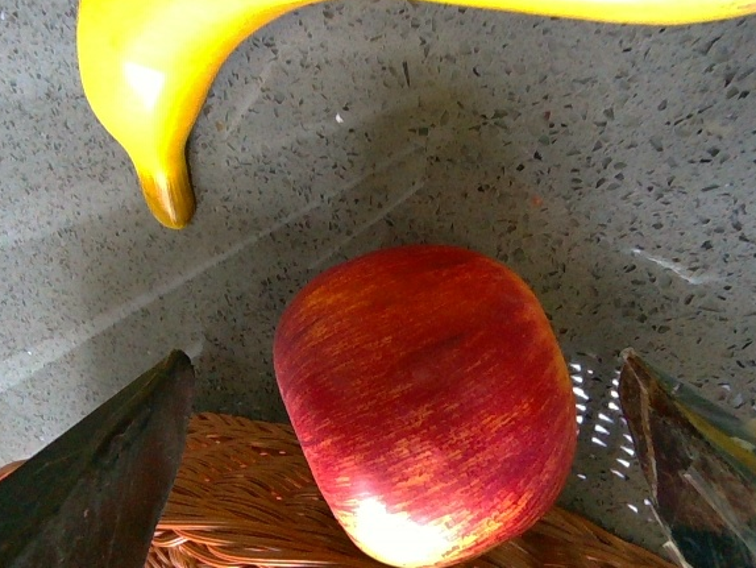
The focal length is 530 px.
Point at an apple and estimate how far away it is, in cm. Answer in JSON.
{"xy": [423, 377], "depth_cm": 10.3}
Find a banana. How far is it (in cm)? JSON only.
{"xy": [171, 1], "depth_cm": 12.6}
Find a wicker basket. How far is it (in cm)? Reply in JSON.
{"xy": [246, 508], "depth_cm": 13.9}
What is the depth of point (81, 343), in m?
0.27
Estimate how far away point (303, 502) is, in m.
0.15
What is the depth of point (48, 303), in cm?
27.2
